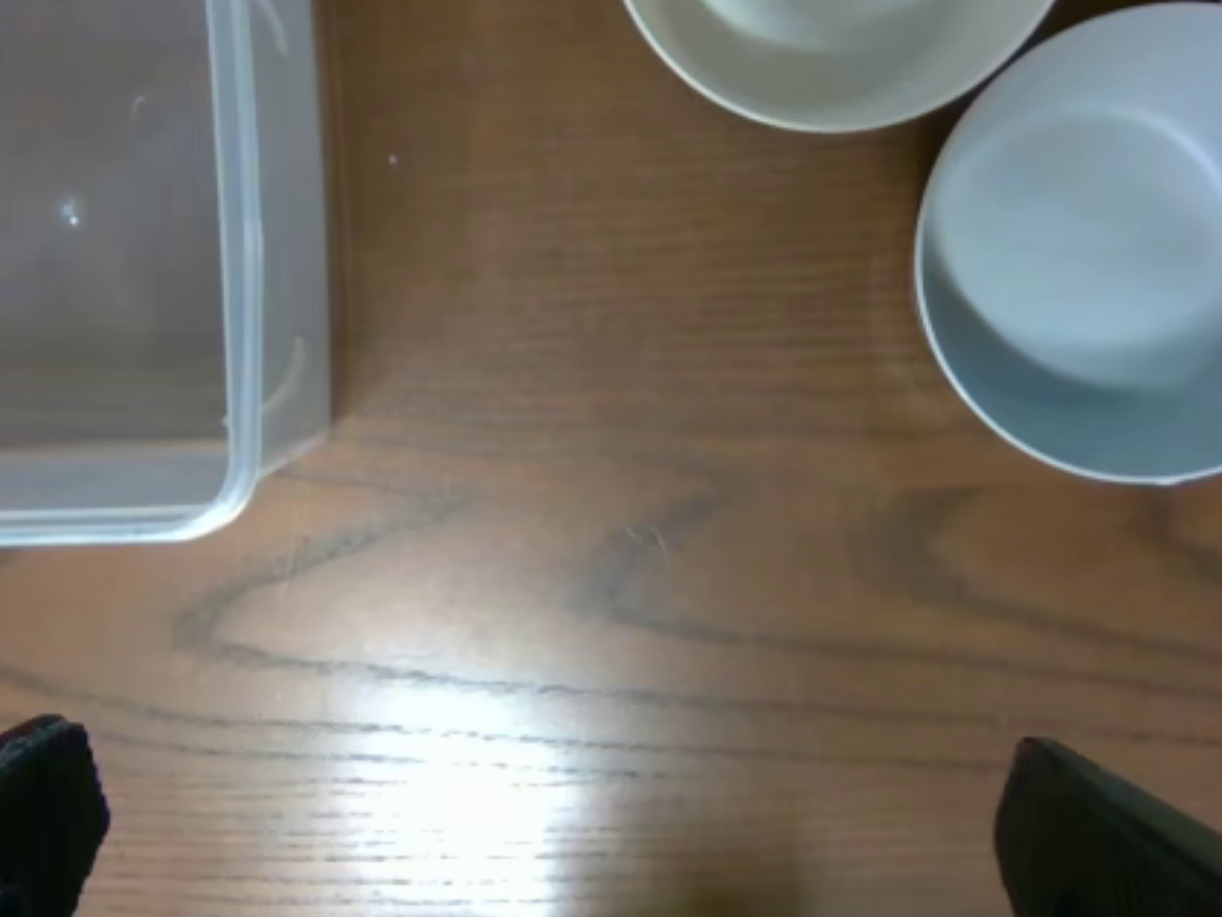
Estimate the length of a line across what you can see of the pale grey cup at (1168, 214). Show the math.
Real size ~ 12.1 cm
Edge pixels: (1168, 4), (1168, 480)
Size in pixels = 480 - 4 = 476 px
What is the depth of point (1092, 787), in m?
0.079
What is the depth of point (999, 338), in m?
0.286
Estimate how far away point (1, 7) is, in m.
0.300
